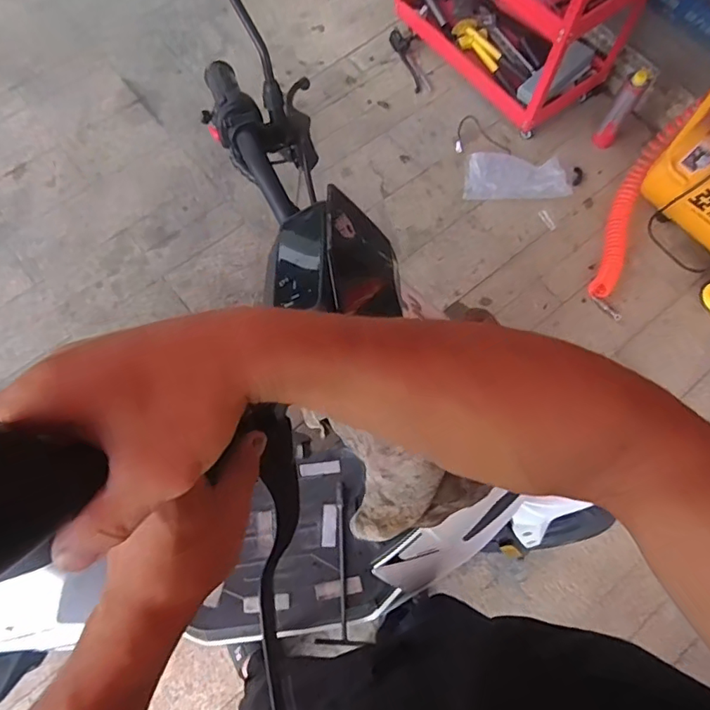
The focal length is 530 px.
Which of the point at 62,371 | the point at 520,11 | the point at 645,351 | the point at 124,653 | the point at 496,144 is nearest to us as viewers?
the point at 62,371

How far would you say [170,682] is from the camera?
113.9 centimetres

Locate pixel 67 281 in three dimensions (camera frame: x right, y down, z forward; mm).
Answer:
(-806, -206, 1478)

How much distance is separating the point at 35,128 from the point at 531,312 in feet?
5.260

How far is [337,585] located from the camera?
3.056ft

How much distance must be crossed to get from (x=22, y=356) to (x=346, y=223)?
4.255ft

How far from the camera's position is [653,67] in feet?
5.041

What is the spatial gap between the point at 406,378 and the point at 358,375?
0.022 meters

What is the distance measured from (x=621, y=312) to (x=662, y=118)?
57.8 centimetres

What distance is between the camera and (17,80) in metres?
1.694

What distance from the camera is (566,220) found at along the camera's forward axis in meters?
1.502

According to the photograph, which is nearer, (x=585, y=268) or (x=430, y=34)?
(x=585, y=268)

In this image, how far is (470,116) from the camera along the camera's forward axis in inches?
63.11

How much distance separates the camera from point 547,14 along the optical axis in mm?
1270

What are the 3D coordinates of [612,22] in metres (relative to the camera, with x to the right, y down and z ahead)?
(0.735, -0.948, 1.507)

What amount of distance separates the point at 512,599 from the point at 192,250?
1.222 metres

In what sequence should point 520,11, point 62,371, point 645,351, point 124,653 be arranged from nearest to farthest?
point 62,371
point 124,653
point 520,11
point 645,351

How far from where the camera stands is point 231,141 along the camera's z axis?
55.9cm

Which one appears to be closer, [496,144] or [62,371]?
[62,371]

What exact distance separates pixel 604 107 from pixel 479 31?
17.25 inches

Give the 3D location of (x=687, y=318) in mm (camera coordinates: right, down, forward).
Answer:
(894, -99, 1422)

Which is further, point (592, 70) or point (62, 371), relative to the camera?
point (592, 70)

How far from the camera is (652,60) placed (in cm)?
154.6
